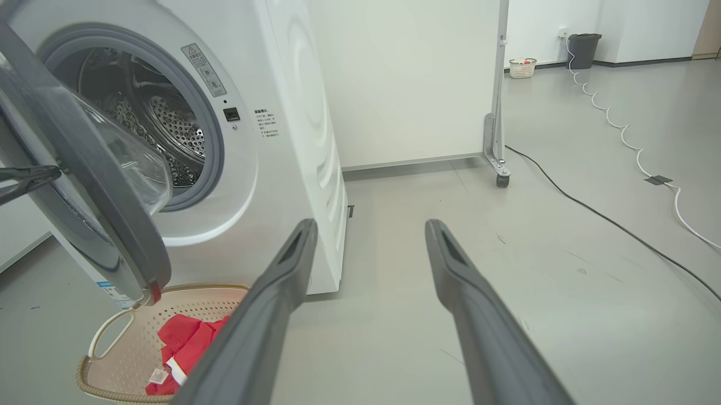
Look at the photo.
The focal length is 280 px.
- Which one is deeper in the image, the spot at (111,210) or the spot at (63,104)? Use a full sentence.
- When the spot at (63,104) and the spot at (111,210) are compared by camera distance, the farther is the spot at (111,210).
